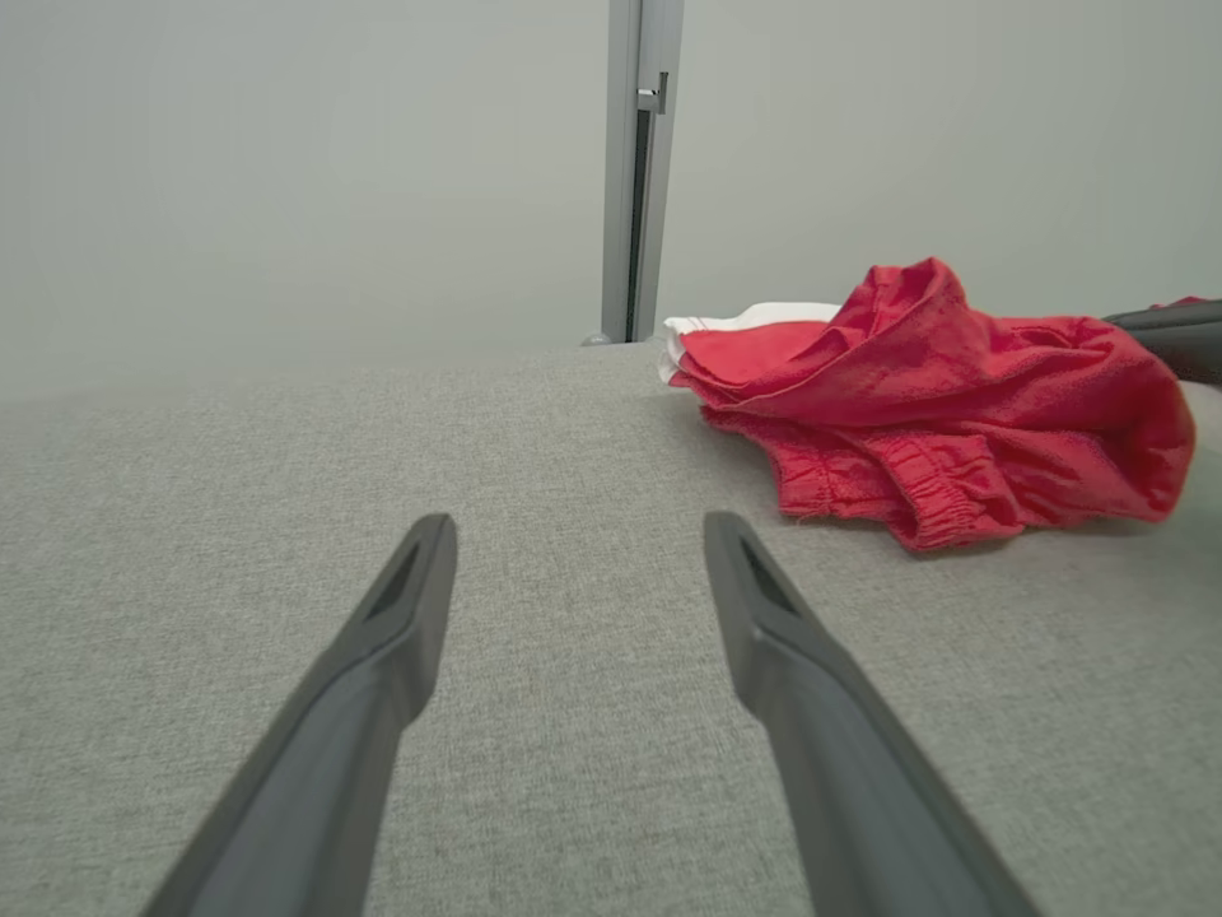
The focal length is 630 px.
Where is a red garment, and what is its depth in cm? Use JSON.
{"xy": [947, 422], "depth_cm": 22.8}
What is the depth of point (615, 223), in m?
0.667
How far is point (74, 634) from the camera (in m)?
0.198
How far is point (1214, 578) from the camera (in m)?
0.222
